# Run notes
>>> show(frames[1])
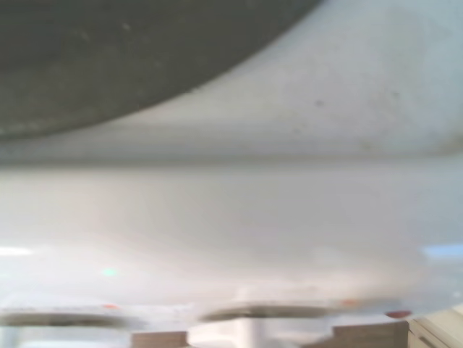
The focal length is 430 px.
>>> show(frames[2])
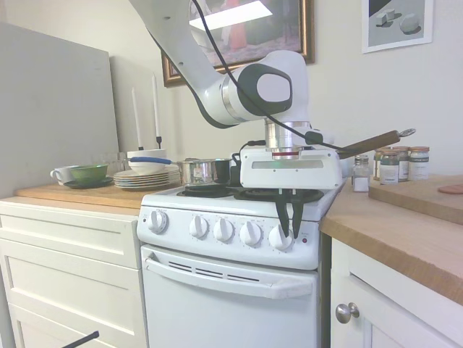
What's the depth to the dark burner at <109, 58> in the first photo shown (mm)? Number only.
97
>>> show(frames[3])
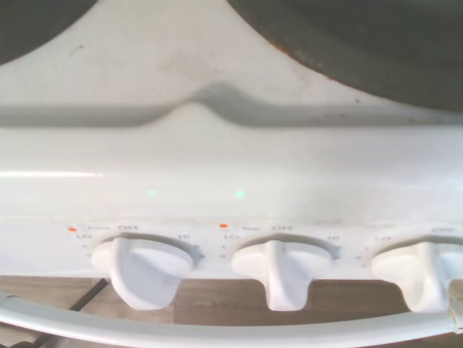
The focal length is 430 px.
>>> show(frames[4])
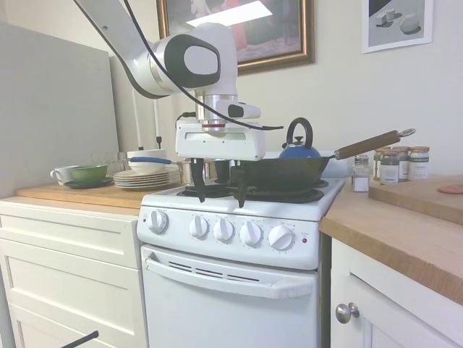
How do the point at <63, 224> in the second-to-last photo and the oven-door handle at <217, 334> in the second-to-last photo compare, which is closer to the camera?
point at <63, 224> in the second-to-last photo
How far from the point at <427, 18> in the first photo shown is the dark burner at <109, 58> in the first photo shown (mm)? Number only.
76
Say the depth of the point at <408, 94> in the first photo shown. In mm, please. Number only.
107
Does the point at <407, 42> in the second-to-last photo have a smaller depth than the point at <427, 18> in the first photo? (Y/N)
N
